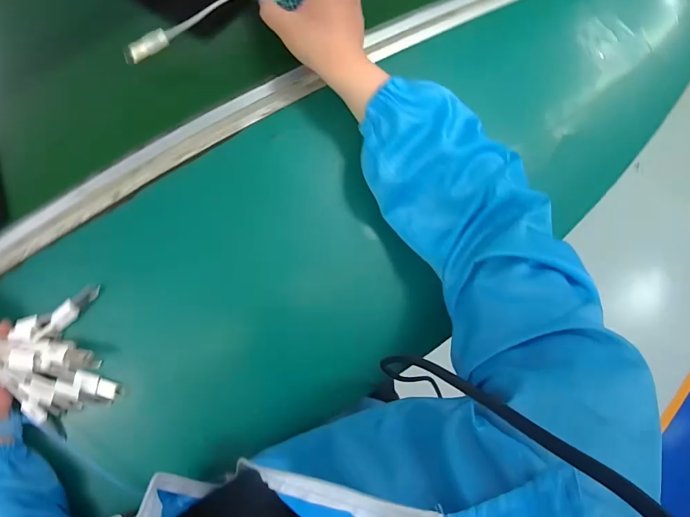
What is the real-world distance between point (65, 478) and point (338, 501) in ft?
1.032

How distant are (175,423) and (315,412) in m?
0.139

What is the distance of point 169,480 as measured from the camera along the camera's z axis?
0.309m

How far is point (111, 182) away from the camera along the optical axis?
381mm

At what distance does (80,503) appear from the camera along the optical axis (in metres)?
0.327

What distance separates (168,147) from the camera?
0.399m

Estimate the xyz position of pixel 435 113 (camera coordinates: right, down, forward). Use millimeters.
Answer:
(89, -131, 372)

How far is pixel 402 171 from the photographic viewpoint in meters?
0.376

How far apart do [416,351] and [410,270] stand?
3.27 inches

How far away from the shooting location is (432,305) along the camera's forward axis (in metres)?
0.433

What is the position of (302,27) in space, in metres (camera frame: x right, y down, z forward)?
(-0.034, -0.227, 0.373)

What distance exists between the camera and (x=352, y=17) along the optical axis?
1.270 feet

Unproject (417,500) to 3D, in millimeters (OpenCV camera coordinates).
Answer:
(49, 139, 215)

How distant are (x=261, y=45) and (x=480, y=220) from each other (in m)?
0.329

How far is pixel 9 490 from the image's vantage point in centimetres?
26.6

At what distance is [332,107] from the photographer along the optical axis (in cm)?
44.0
